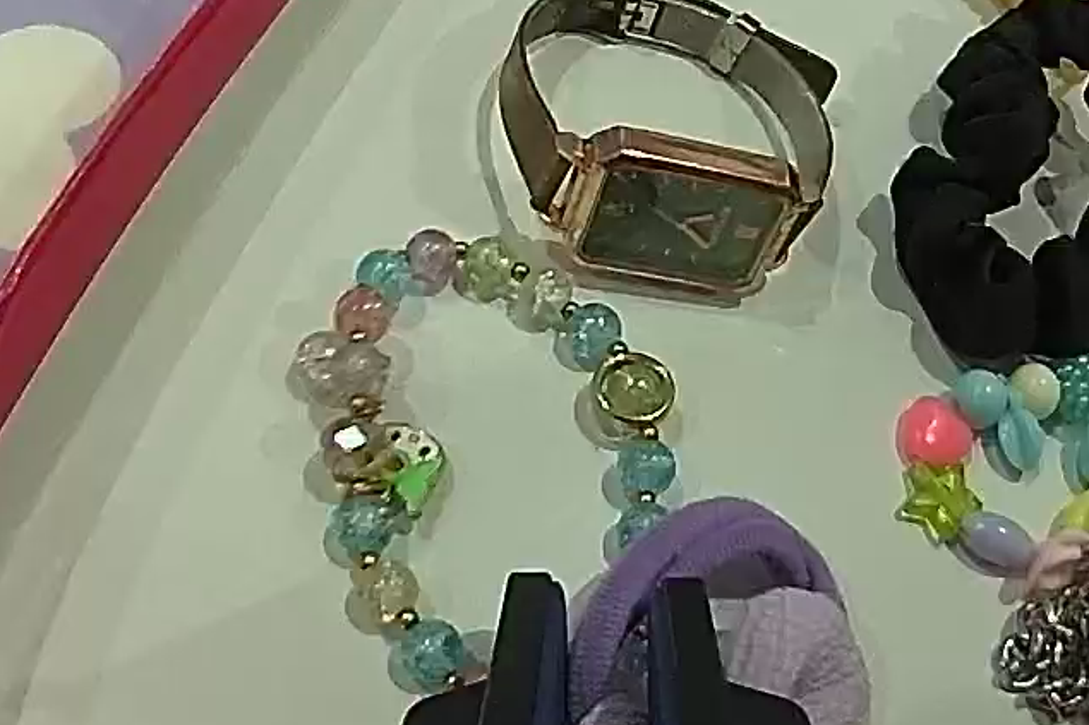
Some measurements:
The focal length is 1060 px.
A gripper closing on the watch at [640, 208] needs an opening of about 5 cm.
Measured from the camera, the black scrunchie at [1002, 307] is 17 cm away.
